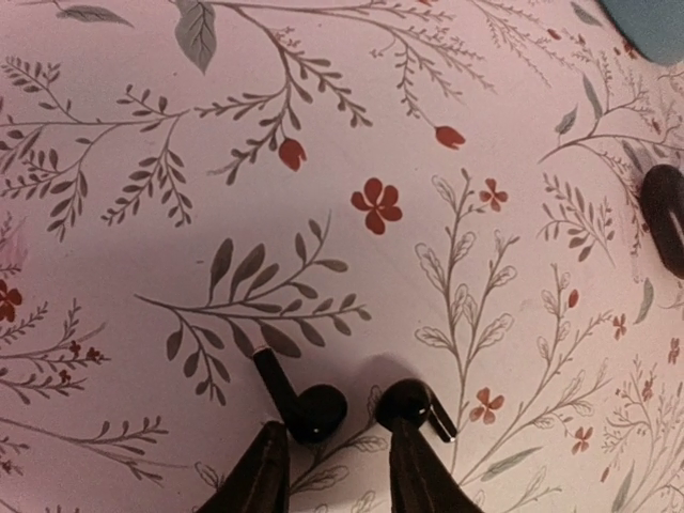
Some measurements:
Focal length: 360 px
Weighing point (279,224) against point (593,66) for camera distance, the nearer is point (279,224).
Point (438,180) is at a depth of 0.119 m.
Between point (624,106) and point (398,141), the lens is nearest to point (398,141).
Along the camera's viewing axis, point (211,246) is 0.101 m out.
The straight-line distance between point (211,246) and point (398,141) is 0.069 m.
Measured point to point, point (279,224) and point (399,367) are 0.057 m apart.
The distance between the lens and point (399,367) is 0.108 m.
